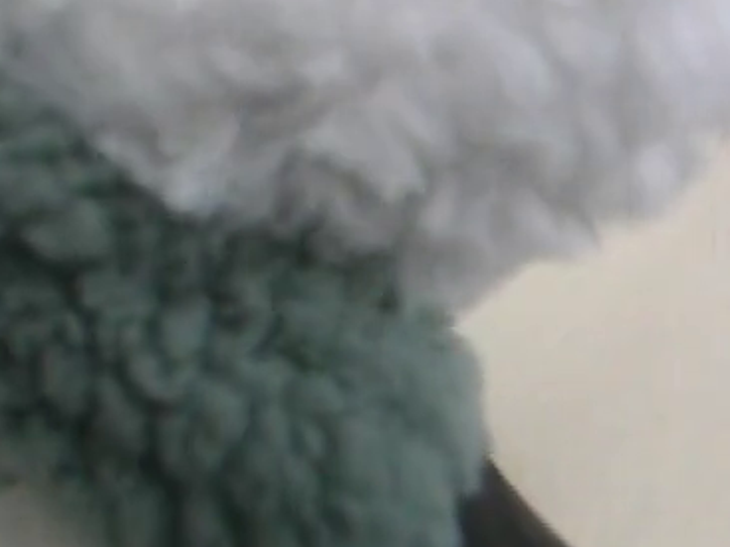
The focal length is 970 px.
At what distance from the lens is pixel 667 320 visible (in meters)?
0.274

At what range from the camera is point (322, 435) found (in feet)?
0.244

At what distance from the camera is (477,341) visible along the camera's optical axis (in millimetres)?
248

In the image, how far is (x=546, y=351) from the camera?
10.06 inches

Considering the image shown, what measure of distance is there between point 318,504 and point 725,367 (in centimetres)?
23.3

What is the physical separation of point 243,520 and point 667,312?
0.727 ft

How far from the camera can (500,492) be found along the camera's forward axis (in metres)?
0.093

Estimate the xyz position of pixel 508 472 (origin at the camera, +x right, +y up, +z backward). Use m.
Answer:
(0.036, -0.050, -0.246)

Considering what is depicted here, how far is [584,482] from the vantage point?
255mm

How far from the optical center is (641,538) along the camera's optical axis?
0.260m

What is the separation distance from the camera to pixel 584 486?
0.837 ft

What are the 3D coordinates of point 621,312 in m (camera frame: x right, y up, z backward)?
(0.071, -0.011, -0.268)

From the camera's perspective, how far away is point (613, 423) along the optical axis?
261 millimetres

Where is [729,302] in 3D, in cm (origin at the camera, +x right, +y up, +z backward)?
(10.7, -0.8, -28.4)
